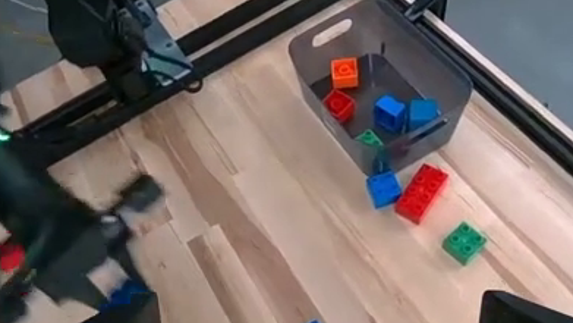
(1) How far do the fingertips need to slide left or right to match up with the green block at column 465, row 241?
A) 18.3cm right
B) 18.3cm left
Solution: A
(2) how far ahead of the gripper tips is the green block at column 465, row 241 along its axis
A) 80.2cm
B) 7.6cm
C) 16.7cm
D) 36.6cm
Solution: D
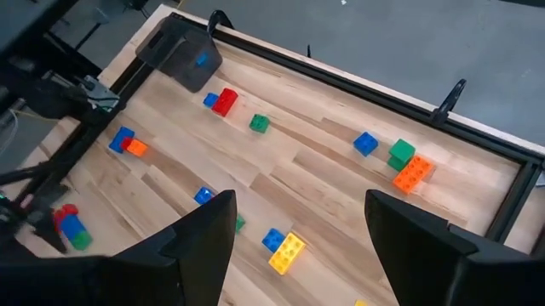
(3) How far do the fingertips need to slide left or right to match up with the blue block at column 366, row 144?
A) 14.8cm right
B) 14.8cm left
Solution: A
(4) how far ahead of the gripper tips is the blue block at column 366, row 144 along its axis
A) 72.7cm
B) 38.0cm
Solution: B
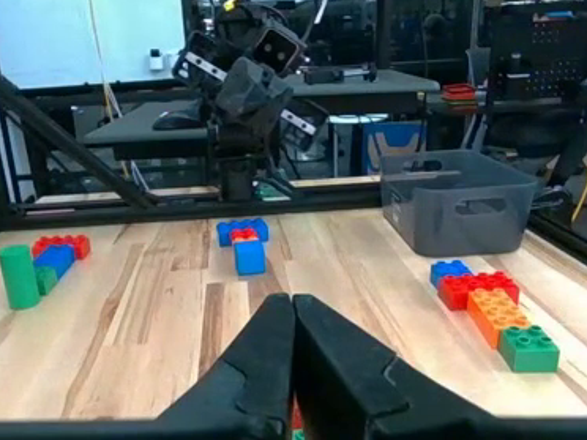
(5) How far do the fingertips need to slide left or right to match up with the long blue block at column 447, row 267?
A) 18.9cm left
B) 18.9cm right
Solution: B
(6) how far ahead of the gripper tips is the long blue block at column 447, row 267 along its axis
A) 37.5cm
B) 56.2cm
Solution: A
